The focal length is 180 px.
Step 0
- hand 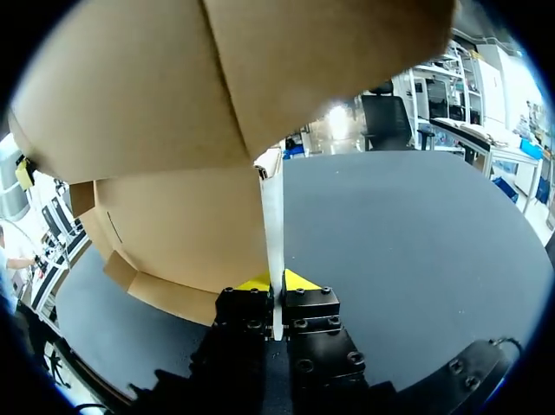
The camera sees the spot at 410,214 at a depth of 21.1 cm.
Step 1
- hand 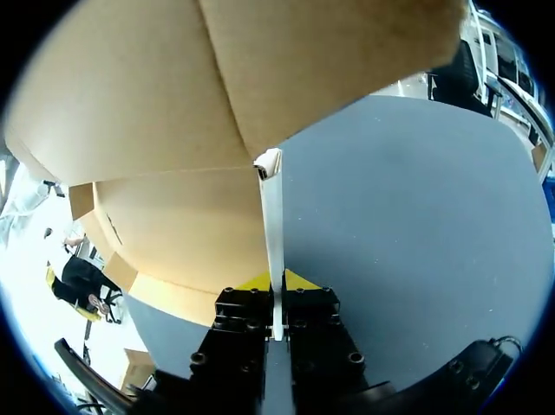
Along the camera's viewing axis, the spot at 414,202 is 17.0 cm out.
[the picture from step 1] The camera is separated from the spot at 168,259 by 14.3 cm.
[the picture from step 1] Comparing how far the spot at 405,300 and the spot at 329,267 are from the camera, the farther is the spot at 329,267.
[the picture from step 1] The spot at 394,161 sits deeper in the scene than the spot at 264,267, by 8.6 cm.
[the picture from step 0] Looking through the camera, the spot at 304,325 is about 6.3 cm away.
